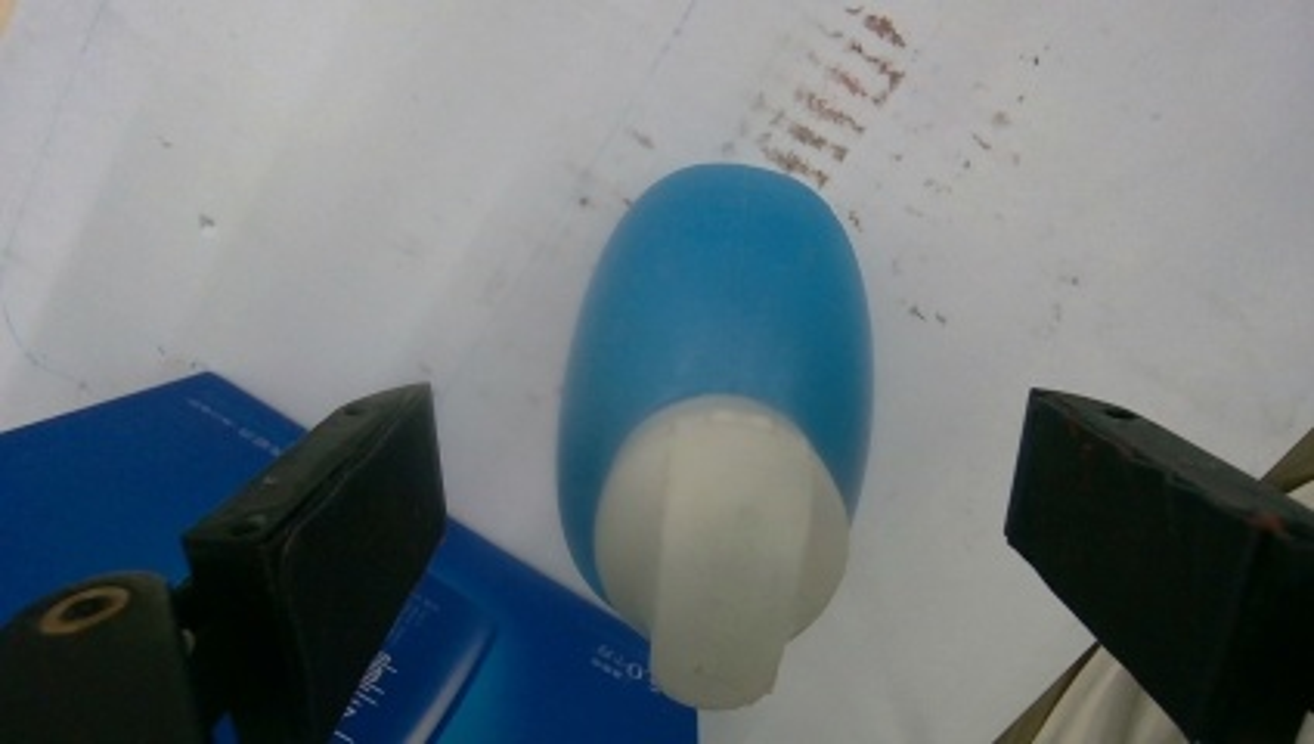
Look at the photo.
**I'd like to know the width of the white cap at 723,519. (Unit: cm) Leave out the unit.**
3.2

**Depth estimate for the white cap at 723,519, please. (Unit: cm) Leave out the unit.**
7.8

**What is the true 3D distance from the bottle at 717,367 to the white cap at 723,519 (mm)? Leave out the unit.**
23

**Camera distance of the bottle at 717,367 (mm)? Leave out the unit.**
92

